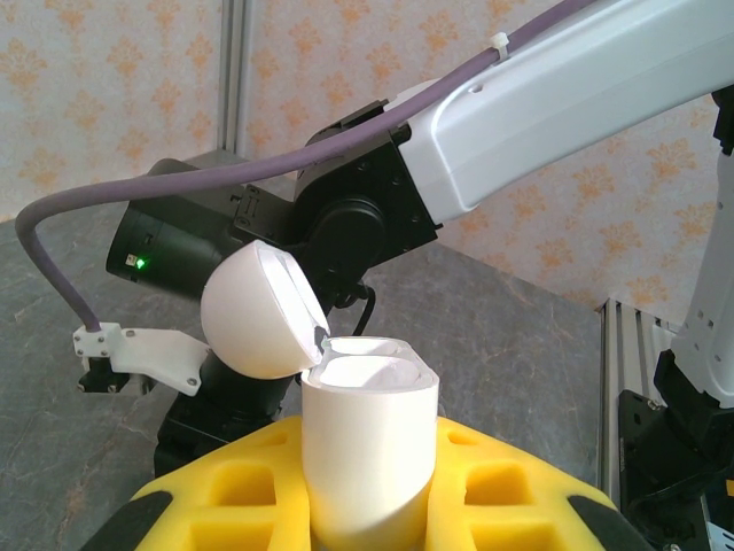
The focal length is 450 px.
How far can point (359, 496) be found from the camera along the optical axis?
0.06 metres

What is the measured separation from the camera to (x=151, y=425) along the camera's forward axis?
0.37 meters

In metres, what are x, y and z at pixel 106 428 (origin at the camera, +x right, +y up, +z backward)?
(-0.204, -0.122, -0.358)

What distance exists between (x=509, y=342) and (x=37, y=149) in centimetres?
63.8

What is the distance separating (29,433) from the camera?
1.120 ft

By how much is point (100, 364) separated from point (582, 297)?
2.241 feet

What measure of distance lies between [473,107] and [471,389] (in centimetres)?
35.2

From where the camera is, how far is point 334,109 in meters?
0.76

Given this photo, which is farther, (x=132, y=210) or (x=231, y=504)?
(x=132, y=210)

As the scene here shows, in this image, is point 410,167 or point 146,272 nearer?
point 410,167

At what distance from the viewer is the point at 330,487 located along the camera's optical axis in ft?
0.20

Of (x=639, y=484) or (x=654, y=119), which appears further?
(x=654, y=119)

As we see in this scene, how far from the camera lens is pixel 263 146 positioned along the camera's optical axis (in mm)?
856

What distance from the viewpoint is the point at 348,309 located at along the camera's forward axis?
21.36 inches

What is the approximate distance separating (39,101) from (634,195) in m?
0.78

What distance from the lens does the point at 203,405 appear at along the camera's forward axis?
27.2 cm

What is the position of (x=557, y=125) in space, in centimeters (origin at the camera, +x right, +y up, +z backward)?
(8.9, 6.8, -20.3)

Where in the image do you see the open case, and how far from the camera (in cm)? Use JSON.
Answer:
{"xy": [368, 443], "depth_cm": 6.0}
